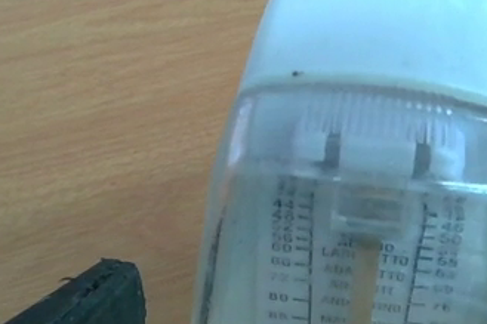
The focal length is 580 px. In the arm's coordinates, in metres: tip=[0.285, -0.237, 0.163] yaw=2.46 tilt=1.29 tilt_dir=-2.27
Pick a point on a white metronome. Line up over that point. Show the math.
White metronome: at (361, 302)
Spot straight below the gripper: (333, 297)
Gap right in the picture ≈ 0.003 m
Gap up in the picture ≈ -0.009 m
Picture right, in the arm's axes = (cos(yaw), sin(yaw)) = (cos(2.46), sin(2.46)) = (-0.777, 0.630)
Picture up, in the arm's axes = (-sin(yaw), cos(yaw)) = (-0.630, -0.777)
Move = gap right × picture right + gap up × picture up = 0.003 × (-0.777, 0.630) + (-0.009) × (-0.630, -0.777) = (0.003, 0.009) m
Goal = tip + move = (0.285, -0.237) + (0.003, 0.009) = (0.288, -0.228) m
Distance to move = √(0.003² + 0.009²) = 0.009 m
Already lined up (within 0.02 m)? 0.009 < 0.02, so yes
